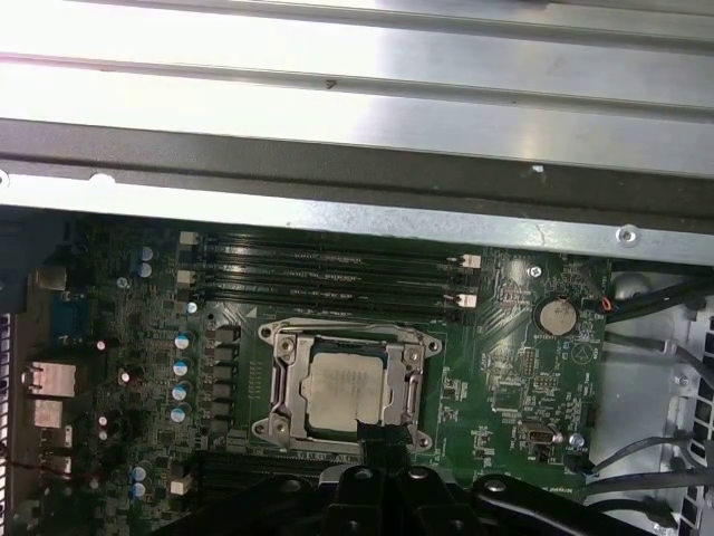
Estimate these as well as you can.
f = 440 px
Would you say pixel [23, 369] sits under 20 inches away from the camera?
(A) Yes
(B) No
A
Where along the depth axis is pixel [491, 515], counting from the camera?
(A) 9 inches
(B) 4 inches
B
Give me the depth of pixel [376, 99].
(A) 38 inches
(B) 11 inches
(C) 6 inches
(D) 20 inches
B
